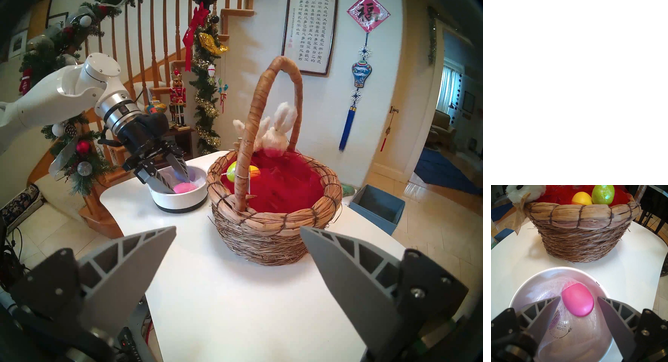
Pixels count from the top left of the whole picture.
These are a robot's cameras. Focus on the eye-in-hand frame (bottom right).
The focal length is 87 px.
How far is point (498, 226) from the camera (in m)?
1.71
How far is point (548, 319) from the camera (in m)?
0.09
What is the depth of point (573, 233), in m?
0.12
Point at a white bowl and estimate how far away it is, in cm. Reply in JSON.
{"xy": [524, 287], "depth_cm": 12.1}
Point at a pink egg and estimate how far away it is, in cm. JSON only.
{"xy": [578, 302], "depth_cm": 11.7}
